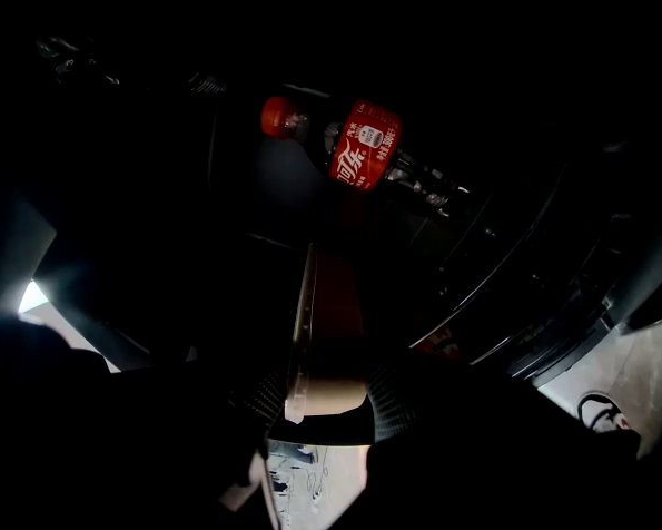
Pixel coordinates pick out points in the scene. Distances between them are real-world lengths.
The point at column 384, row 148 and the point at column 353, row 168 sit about 2.3cm from each other.
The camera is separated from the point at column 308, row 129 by 9.9cm.
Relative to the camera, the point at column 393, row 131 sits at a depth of 7.9cm.
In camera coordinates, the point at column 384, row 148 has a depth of 8.4cm.
